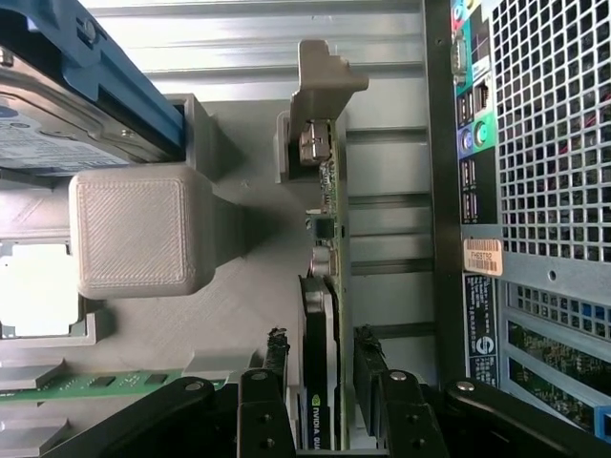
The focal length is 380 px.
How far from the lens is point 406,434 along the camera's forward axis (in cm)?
7.7

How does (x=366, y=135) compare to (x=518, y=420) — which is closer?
(x=518, y=420)

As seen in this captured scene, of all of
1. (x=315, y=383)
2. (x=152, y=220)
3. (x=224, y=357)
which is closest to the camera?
(x=152, y=220)

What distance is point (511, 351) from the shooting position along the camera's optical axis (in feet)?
0.668

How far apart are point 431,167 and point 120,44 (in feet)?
0.652

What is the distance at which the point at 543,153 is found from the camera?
0.142 meters

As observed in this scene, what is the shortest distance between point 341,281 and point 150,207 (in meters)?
0.083

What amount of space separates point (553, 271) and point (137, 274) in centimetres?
14.2

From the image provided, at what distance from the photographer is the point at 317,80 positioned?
0.332ft

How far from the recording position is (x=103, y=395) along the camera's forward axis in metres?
0.191

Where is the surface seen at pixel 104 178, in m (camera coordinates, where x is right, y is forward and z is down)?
(-0.043, 0.080, -0.012)

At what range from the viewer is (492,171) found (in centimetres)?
17.8

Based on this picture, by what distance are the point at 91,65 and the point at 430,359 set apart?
222 millimetres

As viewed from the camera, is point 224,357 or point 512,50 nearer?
point 512,50

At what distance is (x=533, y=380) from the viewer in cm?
18.6

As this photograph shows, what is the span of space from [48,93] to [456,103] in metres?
0.192

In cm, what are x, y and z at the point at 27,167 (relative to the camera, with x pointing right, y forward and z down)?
(-13.5, 18.0, -3.2)

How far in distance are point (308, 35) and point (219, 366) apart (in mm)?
200

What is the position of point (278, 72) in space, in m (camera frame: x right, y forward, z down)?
(-0.016, 0.227, -0.097)

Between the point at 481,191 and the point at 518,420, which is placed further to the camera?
the point at 481,191

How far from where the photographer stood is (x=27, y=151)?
0.492 feet

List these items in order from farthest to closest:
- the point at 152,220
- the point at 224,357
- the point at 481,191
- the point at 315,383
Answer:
the point at 224,357, the point at 481,191, the point at 315,383, the point at 152,220

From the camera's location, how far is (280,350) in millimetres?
131
